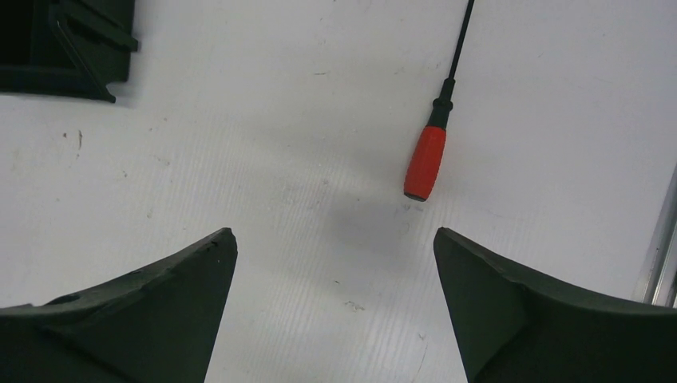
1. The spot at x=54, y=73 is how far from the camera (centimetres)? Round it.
27
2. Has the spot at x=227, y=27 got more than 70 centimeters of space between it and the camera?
no
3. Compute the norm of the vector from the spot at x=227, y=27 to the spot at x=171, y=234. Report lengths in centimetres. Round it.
19
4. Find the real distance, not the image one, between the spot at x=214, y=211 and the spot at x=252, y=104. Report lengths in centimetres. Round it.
10
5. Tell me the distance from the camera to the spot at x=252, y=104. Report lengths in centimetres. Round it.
30
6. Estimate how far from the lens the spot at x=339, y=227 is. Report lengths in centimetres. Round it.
29
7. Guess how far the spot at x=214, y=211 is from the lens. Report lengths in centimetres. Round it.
30
